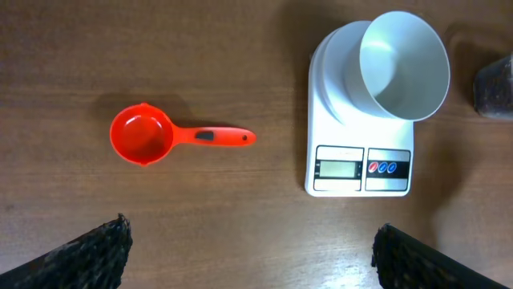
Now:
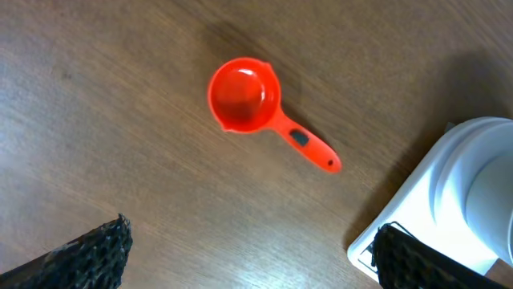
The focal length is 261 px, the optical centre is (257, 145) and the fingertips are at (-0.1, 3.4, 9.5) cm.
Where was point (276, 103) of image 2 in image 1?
[170, 123]
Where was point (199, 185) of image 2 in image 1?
[161, 217]
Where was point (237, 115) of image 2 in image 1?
[150, 150]
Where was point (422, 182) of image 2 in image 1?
[315, 105]
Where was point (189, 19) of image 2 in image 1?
[73, 111]
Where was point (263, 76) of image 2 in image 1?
[148, 113]
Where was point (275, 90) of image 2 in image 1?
[162, 116]
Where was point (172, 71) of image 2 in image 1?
[85, 152]
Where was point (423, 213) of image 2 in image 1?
[333, 124]
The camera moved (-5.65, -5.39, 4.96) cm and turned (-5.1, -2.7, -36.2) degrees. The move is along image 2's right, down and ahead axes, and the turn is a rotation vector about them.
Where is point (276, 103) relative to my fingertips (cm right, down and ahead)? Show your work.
In image 1: (170, 123)
Lens distortion: small
Without the rotation = (170, 123) rotated by (5.1, 2.7, 36.2) degrees = (218, 57)
Shift in x = 218 − 276 = -58 px
Pixels from centre = 218 − 257 = -39 px
Depth = (focal length × move right − pixels from centre × move ahead) / shift = (261 × (-5.65) − (-39) × 4.96) / (-58) = (-1474.65 − (-193.44)) / (-58) = -1281.21 / (-58) = 22.1 cm
Right of the camera = (x − centre x) × depth / focal length = (276 − 257) × 22.1 / 261 = 1.6 cm
Down from the camera = (y − centre y) × depth / focal length = (103 − 145) × 22.1 / 261 = -3.6 cm
Offset = (right, down, depth) − fingertips = (1.6, -3.6, 22.1) − (-0.1, 3.4, 9.5) = (1.7, -7.0, 12.6) cm
Between the fingers? no
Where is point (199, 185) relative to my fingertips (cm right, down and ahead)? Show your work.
In image 1: (161, 217)
Lens distortion: small
Without the rotation = (161, 217) rotated by (5.1, 2.7, 36.2) degrees = (159, 129)
Shift in y = 129 − 185 = -56 px
Pixels from centre = 129 − 145 = -16 px
Depth = (focal length × move down − pixels from centre × move ahead) / shift = (261 × (-5.39) − (-16) × 4.96) / (-56) = (-1406.79 − (-79.36)) / (-56) = -1327.43 / (-56) = 23.7 cm
Right of the camera = (x − centre x) × depth / focal length = (199 − 257) × 23.7 / 261 = -5.3 cm
Down from the camera = (y − centre y) × depth / focal length = (185 − 145) × 23.7 / 261 = 3.6 cm
Offset = (right, down, depth) − fingertips = (-5.3, 3.6, 23.7) − (-0.1, 3.4, 9.5) = (-5.2, 0.2, 14.2) cm
Between the fingers? no
